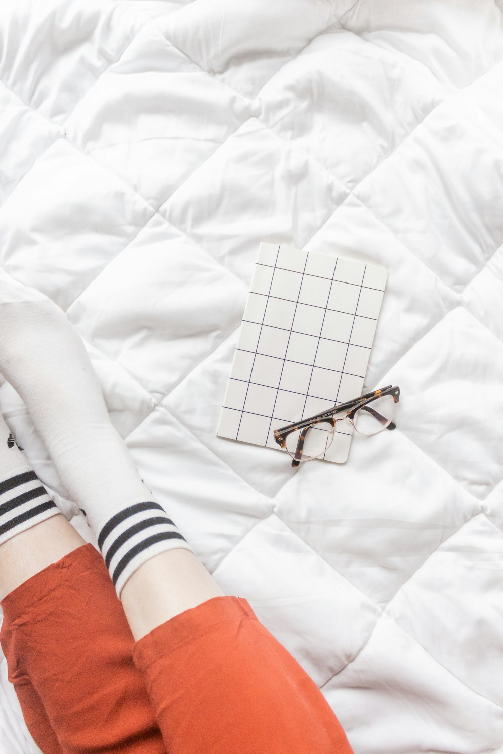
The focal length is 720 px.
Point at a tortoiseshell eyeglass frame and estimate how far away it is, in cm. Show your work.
Pixel: (332, 419)
Endpoints: (277, 443), (398, 392)
Size in pixels = √((398 − 277)² + (443 − 392)²) = 131 px
True size ≈ 13.7 cm
Depth = focal length × true size / size in pixels = 720 × 13.7 / 131 = 75.3 cm
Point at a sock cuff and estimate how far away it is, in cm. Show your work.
Pixel: (136, 538)
Endpoints: (105, 561), (167, 515)
Size in pixels = √((167 − 105)² + (561 − 515)²) = 77 px
True size ≈ 7.6 cm
Depth = focal length × true size / size in pixels = 720 × 7.6 / 77 = 71.1 cm
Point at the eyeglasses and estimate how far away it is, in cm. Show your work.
Pixel: (324, 423)
Endpoints: (280, 446), (398, 398)
Size in pixels = √((398 − 280)² + (446 − 398)²) = 127 px
True size ≈ 13.3 cm
Depth = focal length × true size / size in pixels = 720 × 13.3 / 127 = 75.4 cm
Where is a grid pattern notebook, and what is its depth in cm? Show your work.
Pixel: (301, 344)
Endpoints: (260, 445), (335, 258)
Size in pixels = √((335 − 260)² + (445 − 258)²) = 201 px
True size ≈ 21.4 cm
Depth = focal length × true size / size in pixels = 720 × 21.4 / 201 = 76.7 cm
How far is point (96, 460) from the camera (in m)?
0.735
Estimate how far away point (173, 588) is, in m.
0.672
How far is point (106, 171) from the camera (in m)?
0.770
